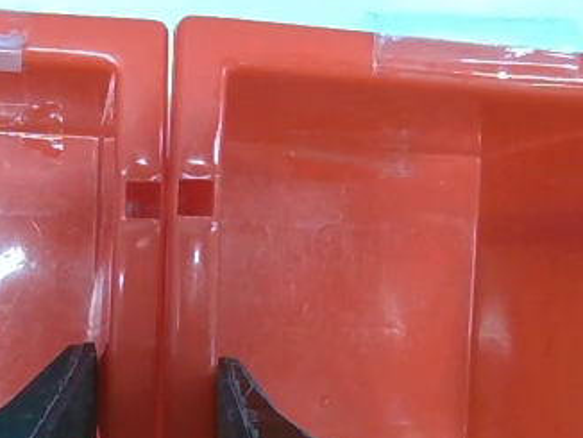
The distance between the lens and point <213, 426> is 13 cm.
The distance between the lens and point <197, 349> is 13 cm.
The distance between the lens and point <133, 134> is 13 cm.
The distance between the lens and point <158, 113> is 13 cm.
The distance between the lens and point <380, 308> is 22 cm.
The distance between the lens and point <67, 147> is 19 cm.
